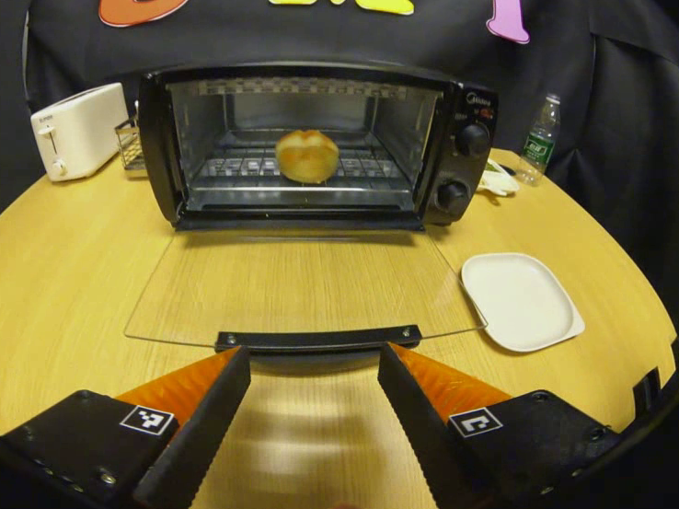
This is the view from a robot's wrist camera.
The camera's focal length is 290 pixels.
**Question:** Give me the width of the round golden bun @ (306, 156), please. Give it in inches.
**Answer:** It measures about 2.5 inches.

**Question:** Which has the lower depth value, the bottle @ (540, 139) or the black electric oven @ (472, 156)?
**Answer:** Closer: the black electric oven

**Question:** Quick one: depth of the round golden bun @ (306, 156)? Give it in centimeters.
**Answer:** Approximately 28.4 centimeters.

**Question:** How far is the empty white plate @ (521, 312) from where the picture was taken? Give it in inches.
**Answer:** 9.1 inches or so.

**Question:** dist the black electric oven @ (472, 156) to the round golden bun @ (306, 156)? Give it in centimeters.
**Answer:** Best guess: 16.4 centimeters.

